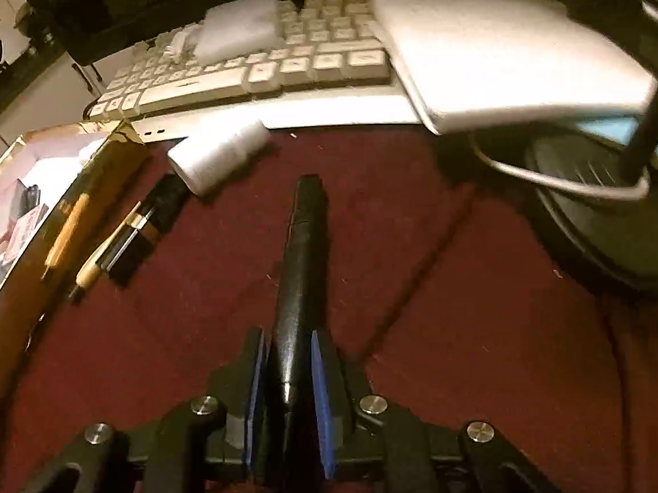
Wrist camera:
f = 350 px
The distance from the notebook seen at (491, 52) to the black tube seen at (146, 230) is 22 cm.
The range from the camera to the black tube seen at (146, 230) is 19 cm.
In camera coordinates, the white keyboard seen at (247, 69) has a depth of 23 cm.
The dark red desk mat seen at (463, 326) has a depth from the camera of 12 cm.
